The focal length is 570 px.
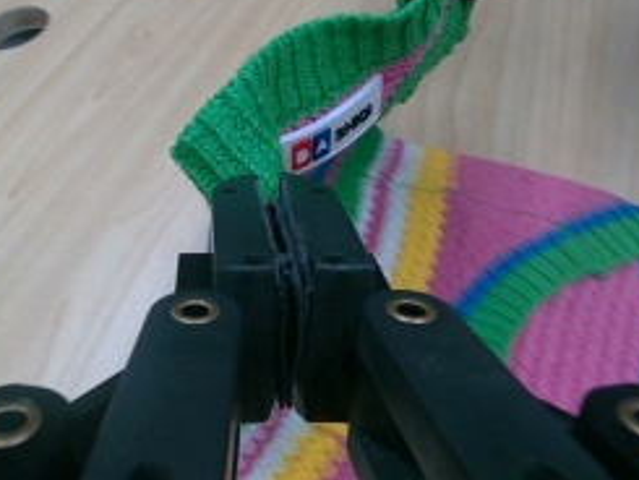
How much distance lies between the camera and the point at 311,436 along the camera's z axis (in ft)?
0.599

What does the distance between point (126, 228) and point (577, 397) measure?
7.14 inches

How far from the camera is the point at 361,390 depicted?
84mm

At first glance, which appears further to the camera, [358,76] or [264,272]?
[358,76]

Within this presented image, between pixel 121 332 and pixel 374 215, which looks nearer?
pixel 121 332

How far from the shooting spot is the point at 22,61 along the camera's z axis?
1.041 ft

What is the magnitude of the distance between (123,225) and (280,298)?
175 millimetres

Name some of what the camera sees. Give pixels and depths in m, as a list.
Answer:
- small white label (332, 139): 0.149 m

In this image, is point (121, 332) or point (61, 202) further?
point (61, 202)

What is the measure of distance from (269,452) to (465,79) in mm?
207

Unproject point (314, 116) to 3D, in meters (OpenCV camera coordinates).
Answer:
(-0.002, -0.031, 0.145)

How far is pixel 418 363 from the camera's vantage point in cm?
6.8

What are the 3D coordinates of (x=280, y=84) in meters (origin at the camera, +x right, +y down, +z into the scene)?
(-0.010, -0.037, 0.134)

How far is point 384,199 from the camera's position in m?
0.240

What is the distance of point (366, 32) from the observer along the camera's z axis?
144mm

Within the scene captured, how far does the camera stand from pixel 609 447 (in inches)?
2.43

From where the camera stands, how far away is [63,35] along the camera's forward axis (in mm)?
332

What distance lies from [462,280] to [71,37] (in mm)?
273
